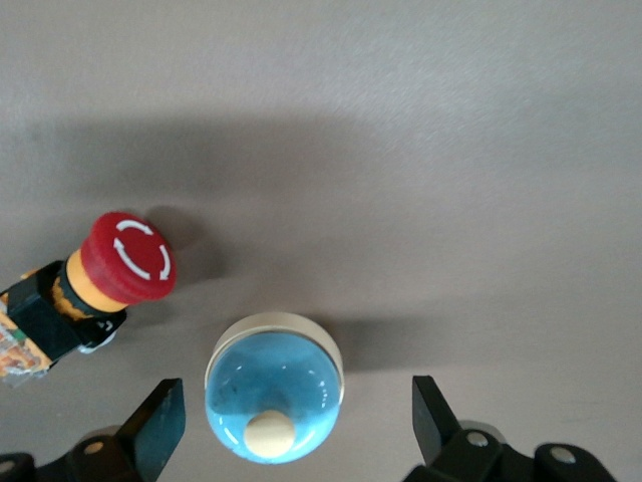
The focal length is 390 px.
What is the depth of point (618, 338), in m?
0.18
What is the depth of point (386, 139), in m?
0.15
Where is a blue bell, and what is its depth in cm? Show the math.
Position in the image: (274, 387)
Edges: (204, 388), (344, 388)
Apparent size = 344 - 204 = 140 px
Physical size ≈ 5.9 cm
Depth = focal length × physical size / apparent size = 390 × 5.9 / 140 = 16.4 cm
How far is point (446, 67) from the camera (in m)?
0.15
